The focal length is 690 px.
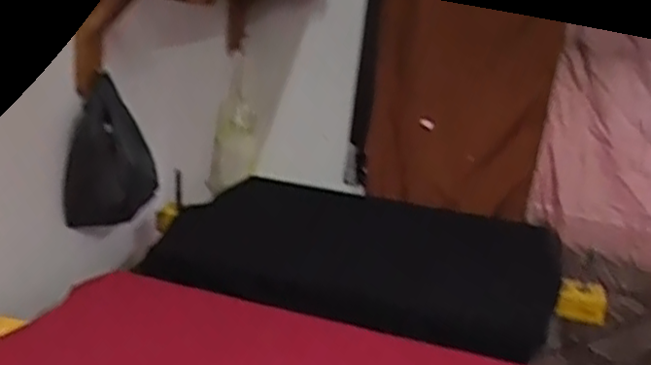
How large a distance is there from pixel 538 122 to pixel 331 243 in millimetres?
480

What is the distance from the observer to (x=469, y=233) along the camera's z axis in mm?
1221

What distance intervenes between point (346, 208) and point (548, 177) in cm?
45.1

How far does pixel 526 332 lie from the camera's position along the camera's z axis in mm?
1342

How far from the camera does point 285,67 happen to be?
1.59 meters

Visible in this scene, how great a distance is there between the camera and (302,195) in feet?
4.28

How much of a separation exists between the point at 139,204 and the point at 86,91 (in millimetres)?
201

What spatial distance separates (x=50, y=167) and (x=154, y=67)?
49.0cm

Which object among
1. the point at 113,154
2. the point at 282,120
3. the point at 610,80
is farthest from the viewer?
the point at 282,120

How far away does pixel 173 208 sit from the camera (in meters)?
1.25

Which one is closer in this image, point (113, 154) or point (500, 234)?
point (113, 154)

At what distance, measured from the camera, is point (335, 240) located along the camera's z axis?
1315 millimetres

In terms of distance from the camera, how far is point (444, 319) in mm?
1304

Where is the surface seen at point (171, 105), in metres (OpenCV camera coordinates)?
(-0.346, -0.173, 1.558)

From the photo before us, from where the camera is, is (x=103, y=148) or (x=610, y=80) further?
(x=610, y=80)

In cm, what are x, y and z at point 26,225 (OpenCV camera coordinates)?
(-48.9, 7.1, 113.6)

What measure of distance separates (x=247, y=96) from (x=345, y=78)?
23.1cm

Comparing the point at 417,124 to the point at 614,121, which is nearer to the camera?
the point at 614,121

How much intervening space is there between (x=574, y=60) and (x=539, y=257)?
388mm

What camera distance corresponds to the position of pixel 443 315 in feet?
4.26

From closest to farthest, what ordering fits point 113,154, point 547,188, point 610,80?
point 113,154 < point 610,80 < point 547,188

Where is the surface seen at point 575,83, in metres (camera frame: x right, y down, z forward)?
(0.473, -0.187, 1.314)

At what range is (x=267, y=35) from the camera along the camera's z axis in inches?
61.42
